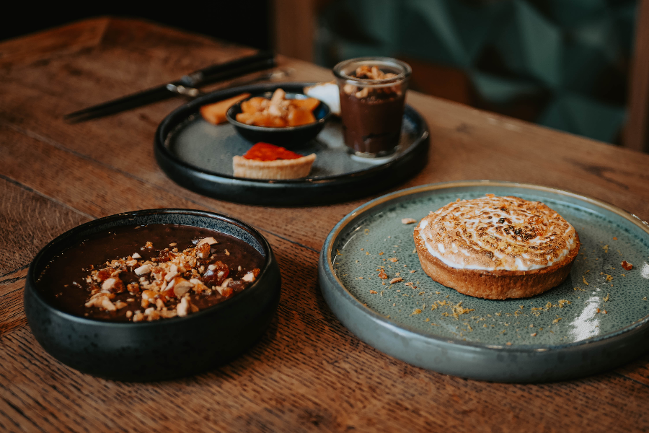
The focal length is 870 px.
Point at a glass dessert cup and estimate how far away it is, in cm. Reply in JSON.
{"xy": [372, 103], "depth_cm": 67.1}
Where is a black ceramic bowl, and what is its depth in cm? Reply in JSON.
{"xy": [163, 335], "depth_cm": 45.8}
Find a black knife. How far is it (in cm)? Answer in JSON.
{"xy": [183, 81], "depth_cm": 87.2}
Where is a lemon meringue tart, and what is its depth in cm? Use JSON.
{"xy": [496, 247], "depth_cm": 52.2}
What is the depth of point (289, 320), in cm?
52.6
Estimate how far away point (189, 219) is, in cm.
54.4
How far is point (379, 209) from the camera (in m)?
0.610
